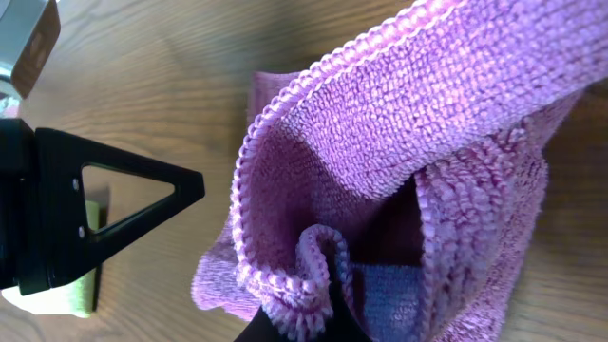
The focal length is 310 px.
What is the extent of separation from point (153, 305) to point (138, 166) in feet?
0.627

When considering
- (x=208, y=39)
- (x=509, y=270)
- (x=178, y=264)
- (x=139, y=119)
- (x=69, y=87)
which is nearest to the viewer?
(x=509, y=270)

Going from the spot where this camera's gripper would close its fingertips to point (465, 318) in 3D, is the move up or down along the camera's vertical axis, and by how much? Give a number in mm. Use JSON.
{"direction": "down", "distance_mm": 25}

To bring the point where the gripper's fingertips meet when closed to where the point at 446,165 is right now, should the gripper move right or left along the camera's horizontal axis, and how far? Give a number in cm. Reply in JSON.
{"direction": "right", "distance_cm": 4.5}

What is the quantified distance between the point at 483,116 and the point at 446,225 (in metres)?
0.032

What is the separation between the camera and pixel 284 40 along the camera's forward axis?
9.36 inches

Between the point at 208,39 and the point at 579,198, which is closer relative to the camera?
the point at 579,198

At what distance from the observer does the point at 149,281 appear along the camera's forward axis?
0.291 meters

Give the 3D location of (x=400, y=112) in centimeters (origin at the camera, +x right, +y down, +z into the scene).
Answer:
(2.9, -1.7, 9.0)

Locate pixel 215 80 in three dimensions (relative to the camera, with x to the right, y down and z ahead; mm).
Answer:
(-78, -81, 280)

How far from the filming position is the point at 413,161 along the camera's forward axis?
0.311ft

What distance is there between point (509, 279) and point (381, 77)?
3.73 inches

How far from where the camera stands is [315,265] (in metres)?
0.081

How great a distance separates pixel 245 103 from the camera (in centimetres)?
25.2

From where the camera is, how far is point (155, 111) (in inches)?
13.04

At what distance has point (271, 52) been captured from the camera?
0.244 m

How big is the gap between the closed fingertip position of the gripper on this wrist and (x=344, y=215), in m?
0.030

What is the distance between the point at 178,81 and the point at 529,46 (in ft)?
1.015

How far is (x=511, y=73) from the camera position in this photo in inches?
2.99

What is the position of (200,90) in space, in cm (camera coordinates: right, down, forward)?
(-9.5, -7.4, 29.0)

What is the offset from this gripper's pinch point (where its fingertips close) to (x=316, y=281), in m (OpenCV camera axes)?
(0.004, -0.008, -0.020)

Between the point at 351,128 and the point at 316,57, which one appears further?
the point at 316,57

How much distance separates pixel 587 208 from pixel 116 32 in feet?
1.718

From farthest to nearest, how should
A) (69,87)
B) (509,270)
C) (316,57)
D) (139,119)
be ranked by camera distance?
(69,87), (139,119), (316,57), (509,270)

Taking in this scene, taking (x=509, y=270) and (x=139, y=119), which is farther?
(x=139, y=119)

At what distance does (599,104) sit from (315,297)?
14.7 centimetres

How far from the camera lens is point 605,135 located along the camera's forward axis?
0.125 m
